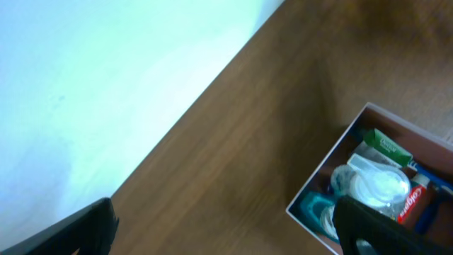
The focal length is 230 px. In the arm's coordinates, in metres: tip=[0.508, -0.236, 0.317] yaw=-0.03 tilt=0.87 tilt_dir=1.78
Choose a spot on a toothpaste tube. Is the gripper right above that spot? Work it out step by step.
Toothpaste tube: at (420, 180)
Where the gripper would land: (276, 217)
Offset right in the image ≈ 0.212 m
Offset up in the image ≈ 0.049 m
Image right, in the arm's axes = (cos(yaw), sin(yaw)) = (cos(-0.03), sin(-0.03)) = (1.000, -0.030)
Image up, in the arm's axes = (-sin(yaw), cos(yaw)) = (0.030, 1.000)
Move = offset right × image right + offset up × image up = 0.212 × (1.000, -0.030) + 0.049 × (0.030, 1.000) = (0.213, 0.043) m
Target = tip + move = (0.508, -0.236) + (0.213, 0.043) = (0.721, -0.193) m
Distance to move = √(0.213² + 0.043²) = 0.217 m
Lined up (within 0.02 m)? 0.217 ≥ 0.02, so no
